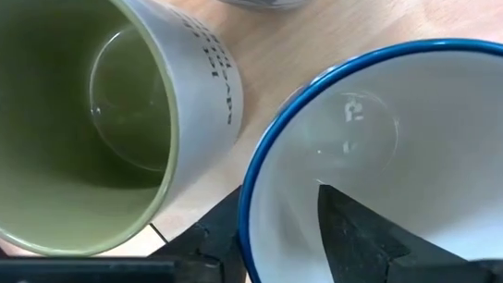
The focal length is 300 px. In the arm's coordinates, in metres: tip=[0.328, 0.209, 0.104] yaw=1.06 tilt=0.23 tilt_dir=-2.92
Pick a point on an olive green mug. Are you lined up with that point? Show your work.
Olive green mug: pixel (67, 116)
Spot straight below the gripper: (298, 160)
Gap right in the image ≈ -0.117 m
Gap up in the image ≈ 0.027 m
Image right, in the arm's axes = (cos(yaw), sin(yaw)) = (cos(1.06), sin(1.06)) = (0.489, 0.872)
Image up, in the arm's axes = (-sin(yaw), cos(yaw)) = (-0.872, 0.489)
Move = gap right × image right + gap up × image up = -0.117 × (0.489, 0.872) + 0.027 × (-0.872, 0.489) = (-0.081, -0.089) m
Goal = tip + move = (0.328, 0.209) + (-0.081, -0.089) = (0.247, 0.120) m
Distance to move = √((-0.081)² + (-0.089)²) = 0.120 m
Lined up (within 0.02 m)? 0.120 ≥ 0.02, so no
